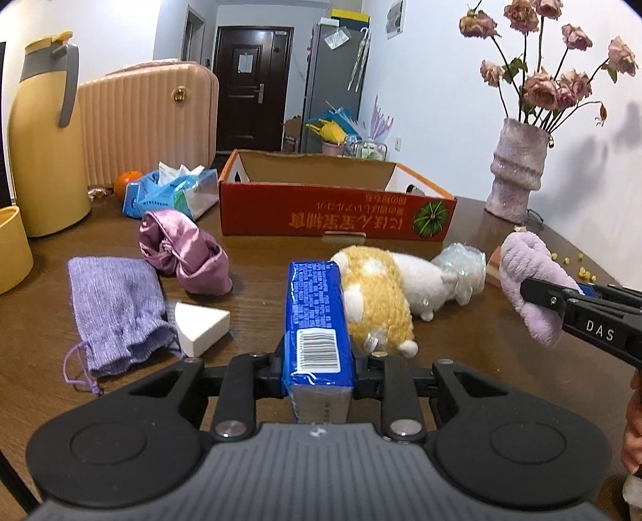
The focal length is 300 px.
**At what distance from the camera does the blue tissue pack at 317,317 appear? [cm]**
The depth is 12.3 centimetres.

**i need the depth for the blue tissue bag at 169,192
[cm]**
It's roughly 37.9 centimetres from the lens.

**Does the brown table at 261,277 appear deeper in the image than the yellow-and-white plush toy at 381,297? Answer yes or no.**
yes

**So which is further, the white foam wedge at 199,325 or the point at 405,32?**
It would be the point at 405,32.

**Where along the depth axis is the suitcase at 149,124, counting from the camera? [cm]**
The camera is 42.7 centimetres from the suitcase at 149,124.

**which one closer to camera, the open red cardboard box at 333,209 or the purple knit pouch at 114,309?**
Going with the purple knit pouch.

